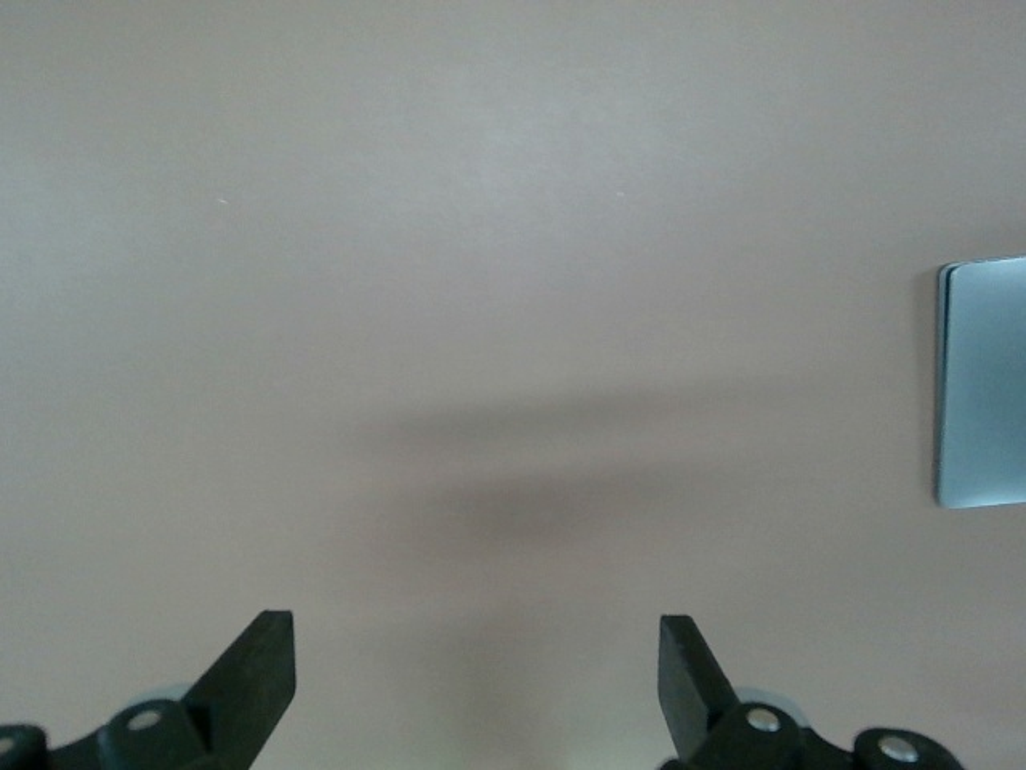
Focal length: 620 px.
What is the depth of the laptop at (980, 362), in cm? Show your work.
True size ≈ 20.9 cm
Endpoints: (980, 260), (980, 506)
Apparent size = 506 - 260 = 246 px
Distance = focal length * true size / apparent size = 620 * 20.9 / 246 = 52.7 cm
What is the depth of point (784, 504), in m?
0.54
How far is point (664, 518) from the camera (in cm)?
55.2
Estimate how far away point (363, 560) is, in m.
0.57
